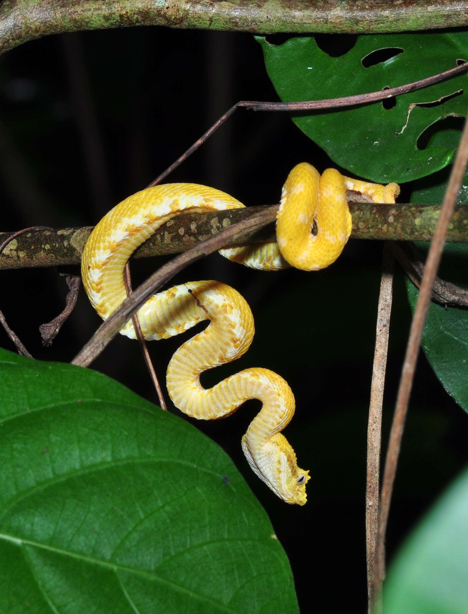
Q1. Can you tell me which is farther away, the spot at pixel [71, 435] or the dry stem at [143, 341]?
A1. The dry stem at [143, 341] is further.

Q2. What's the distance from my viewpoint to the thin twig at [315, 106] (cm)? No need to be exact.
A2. Roughly 34 cm.

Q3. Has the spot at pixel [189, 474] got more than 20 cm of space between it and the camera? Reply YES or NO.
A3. YES

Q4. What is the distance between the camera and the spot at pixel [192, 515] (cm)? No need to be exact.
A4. Approximately 25 cm.

